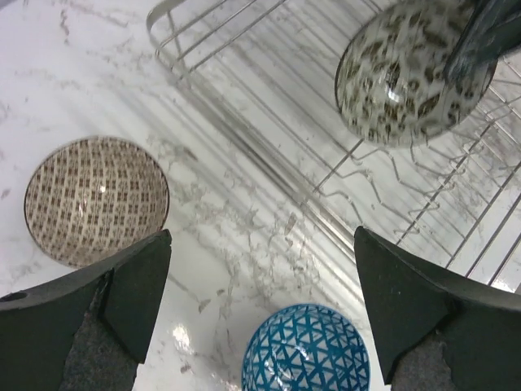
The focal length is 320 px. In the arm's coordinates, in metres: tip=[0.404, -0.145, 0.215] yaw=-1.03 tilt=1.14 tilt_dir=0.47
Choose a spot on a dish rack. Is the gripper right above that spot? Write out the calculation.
Dish rack: pixel (254, 63)
Going straight down, the gripper lands at: (237, 260)
Gap right in the picture ~ 0.016 m
Gap up in the picture ~ 0.242 m
Picture right, in the arm's axes = (cos(yaw), sin(yaw)) = (cos(-1.03), sin(-1.03)) = (0.515, -0.857)
Picture up, in the arm's axes = (-sin(yaw), cos(yaw)) = (0.857, 0.515)
Move = gap right * picture right + gap up * picture up = 0.016 * (0.515, -0.857) + 0.242 * (0.857, 0.515) = (0.216, 0.111) m
Goal = tip + move = (0.404, -0.145) + (0.216, 0.111) = (0.620, -0.034) m
Distance to move = sqrt(0.216**2 + 0.111**2) = 0.243 m
Lined up (within 0.02 m)? 0.243 >= 0.02, so no
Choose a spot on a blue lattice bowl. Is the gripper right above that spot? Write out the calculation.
Blue lattice bowl: pixel (306, 348)
Going straight down, the gripper lands at: (237, 260)
Gap right in the picture ~ 0.055 m
Gap up in the picture ~ -0.075 m
Picture right, in the arm's axes = (cos(yaw), sin(yaw)) = (cos(-1.03), sin(-1.03)) = (0.515, -0.857)
Picture up, in the arm's axes = (-sin(yaw), cos(yaw)) = (0.857, 0.515)
Move = gap right * picture right + gap up * picture up = 0.055 * (0.515, -0.857) + (-0.075) * (0.857, 0.515) = (-0.036, -0.086) m
Goal = tip + move = (0.404, -0.145) + (-0.036, -0.086) = (0.368, -0.231) m
Distance to move = sqrt((-0.036)**2 + (-0.086)**2) = 0.093 m
Lined up (within 0.02 m)? 0.093 >= 0.02, so no
